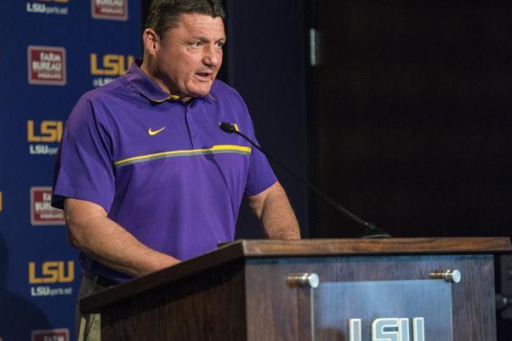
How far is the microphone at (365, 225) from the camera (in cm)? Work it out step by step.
Edges: (219, 123), (381, 237)
Real size across the view: about 43.7 cm
Size in pixels = sqrt((381 - 219)^2 + (237 - 123)^2) = 198 px
Focal length: about 2080 px
Distance = focal length * real size / size in pixels = 2080 * 43.7 / 198 = 459.1 cm
